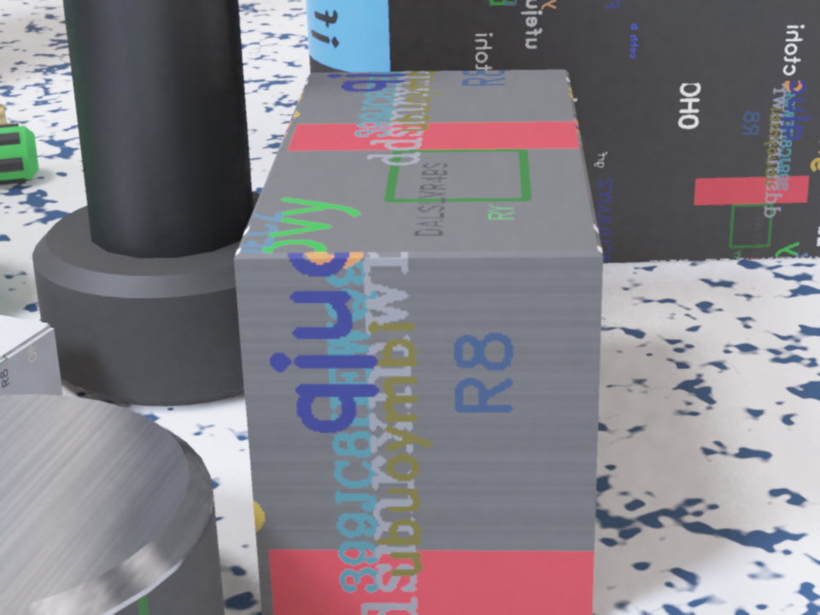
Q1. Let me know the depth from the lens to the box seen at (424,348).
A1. 262 mm

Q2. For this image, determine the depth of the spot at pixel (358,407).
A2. 268 mm

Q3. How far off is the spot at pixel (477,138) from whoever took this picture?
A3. 313 mm

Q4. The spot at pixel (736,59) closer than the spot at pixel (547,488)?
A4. no

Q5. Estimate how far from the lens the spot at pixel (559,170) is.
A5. 293 mm

